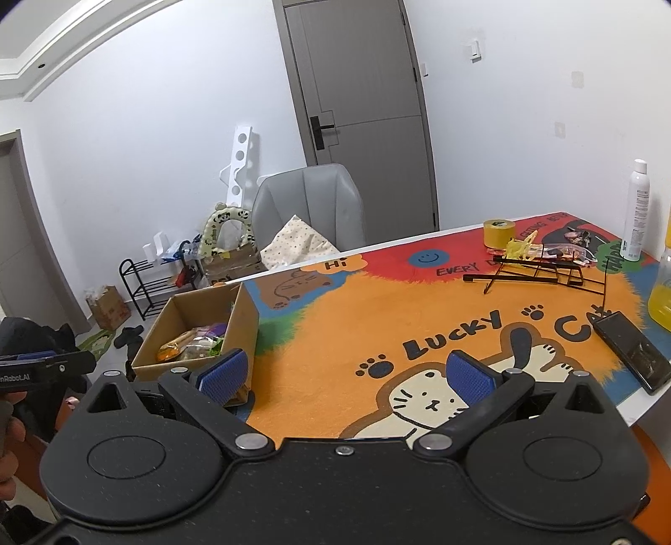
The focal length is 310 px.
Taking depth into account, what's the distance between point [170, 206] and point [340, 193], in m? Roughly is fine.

1.5

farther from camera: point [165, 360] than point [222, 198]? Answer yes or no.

No

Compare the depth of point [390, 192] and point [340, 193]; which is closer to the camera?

point [340, 193]

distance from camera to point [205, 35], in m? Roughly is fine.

1.5

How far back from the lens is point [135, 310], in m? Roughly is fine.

2.3

